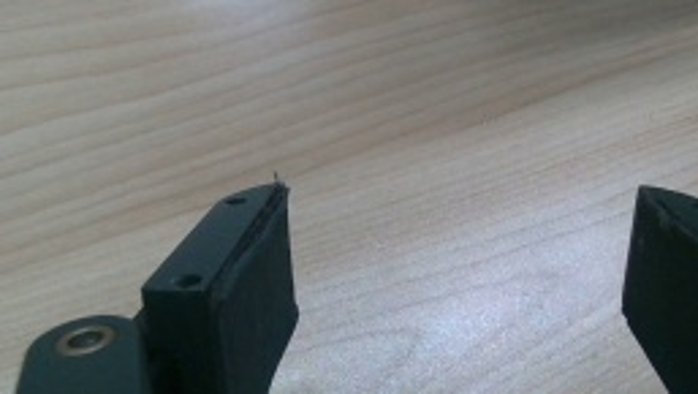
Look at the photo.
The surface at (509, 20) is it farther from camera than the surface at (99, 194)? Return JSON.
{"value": true}

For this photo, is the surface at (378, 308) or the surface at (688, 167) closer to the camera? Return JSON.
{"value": "surface at (378, 308)"}

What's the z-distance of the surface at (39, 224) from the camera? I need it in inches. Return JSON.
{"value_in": 6.1}

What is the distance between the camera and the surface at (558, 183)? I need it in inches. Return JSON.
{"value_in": 6.5}

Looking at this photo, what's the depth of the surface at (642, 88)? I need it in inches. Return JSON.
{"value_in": 7.5}

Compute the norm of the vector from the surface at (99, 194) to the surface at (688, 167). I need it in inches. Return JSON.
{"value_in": 6.6}

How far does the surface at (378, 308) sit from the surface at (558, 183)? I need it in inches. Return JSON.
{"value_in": 2.6}

